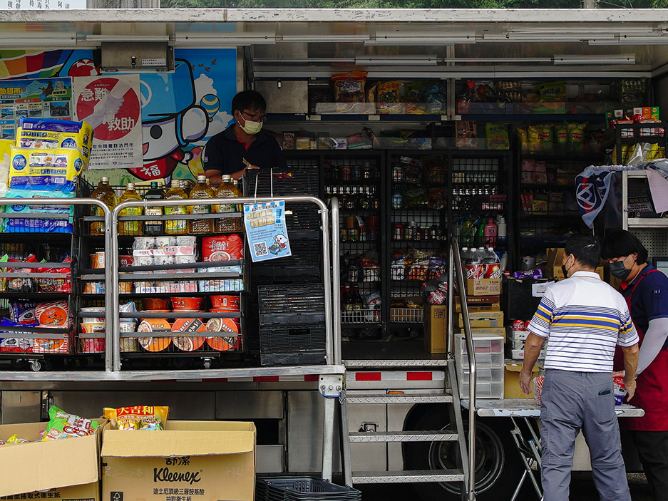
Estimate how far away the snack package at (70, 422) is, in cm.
514.1
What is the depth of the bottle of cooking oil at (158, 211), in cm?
535.5
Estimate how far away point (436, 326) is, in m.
6.980
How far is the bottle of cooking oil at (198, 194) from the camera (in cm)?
534.8
